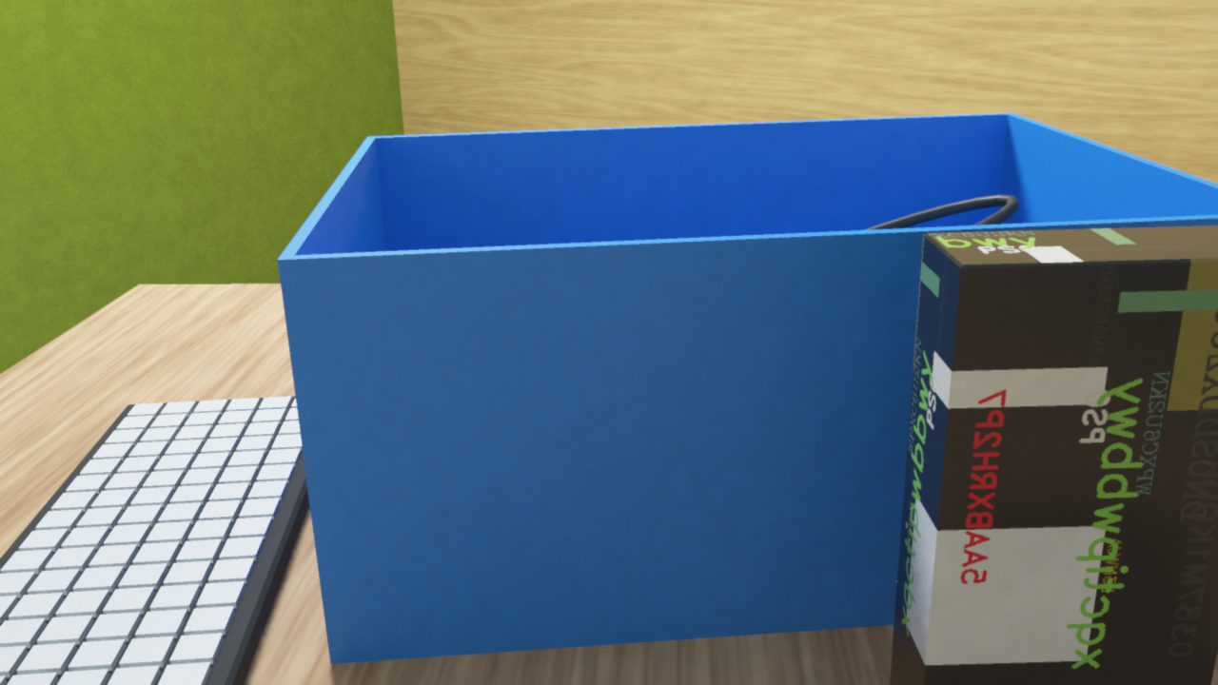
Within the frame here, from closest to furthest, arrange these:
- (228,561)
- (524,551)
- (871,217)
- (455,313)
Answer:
1. (455,313)
2. (524,551)
3. (228,561)
4. (871,217)

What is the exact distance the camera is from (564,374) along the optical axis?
0.414 meters

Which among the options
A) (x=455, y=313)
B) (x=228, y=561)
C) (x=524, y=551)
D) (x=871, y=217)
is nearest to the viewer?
(x=455, y=313)

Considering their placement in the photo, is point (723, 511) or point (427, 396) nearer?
point (427, 396)

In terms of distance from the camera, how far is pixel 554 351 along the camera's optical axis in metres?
0.411

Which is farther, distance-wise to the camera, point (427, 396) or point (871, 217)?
point (871, 217)

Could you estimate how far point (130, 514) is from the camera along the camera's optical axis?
0.536 m

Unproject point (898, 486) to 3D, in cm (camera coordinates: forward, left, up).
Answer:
(44.2, -11.6, -5.8)

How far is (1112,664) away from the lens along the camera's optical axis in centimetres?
35.0

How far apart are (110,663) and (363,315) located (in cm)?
17.0

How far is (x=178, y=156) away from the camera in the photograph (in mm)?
3440

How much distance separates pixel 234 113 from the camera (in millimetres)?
3583

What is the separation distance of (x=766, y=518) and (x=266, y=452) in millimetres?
298

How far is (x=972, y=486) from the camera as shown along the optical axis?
0.327 meters

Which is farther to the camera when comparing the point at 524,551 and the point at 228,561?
the point at 228,561

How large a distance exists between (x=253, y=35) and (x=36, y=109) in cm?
77.3

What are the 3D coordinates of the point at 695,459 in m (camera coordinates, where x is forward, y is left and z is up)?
(0.431, -0.034, -0.046)

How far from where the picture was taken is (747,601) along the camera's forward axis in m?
0.455

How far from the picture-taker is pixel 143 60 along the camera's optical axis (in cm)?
328.6

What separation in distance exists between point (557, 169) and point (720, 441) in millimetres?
267

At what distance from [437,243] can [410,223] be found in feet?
0.063

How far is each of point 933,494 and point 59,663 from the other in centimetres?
33.2

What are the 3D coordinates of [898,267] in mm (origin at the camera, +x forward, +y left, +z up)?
(410, -107, 28)
